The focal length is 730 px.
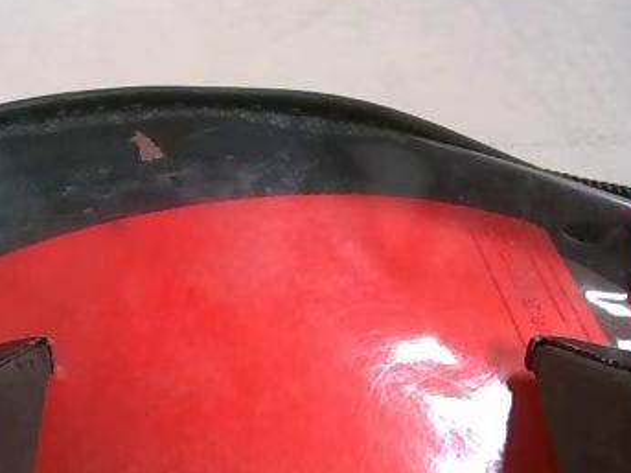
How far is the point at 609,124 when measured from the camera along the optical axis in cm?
16.4

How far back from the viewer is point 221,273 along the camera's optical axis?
0.118 m

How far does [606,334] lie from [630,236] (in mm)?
18

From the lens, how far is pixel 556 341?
0.101 meters

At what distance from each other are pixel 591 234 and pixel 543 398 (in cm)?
3.7

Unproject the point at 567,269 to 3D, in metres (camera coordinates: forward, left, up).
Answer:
(0.124, -0.041, -0.006)

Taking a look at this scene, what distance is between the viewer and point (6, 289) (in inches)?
4.49

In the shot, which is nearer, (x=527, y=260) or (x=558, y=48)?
(x=527, y=260)

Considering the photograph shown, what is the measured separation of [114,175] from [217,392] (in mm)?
48

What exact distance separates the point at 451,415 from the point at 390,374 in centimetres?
1.0

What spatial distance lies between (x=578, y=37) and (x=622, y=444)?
129mm

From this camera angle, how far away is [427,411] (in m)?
0.104

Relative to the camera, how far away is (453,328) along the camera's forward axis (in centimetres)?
11.4

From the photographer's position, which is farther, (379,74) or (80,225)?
(379,74)

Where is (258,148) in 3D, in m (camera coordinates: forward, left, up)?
(0.136, 0.011, 0.016)

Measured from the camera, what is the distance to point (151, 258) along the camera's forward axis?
0.119 m

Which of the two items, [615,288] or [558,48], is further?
[558,48]

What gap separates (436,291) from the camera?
0.387 ft

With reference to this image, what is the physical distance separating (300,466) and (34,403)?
0.120 ft

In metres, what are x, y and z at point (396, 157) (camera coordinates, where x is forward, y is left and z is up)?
(0.136, -0.014, 0.014)

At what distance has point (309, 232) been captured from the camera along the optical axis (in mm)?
124
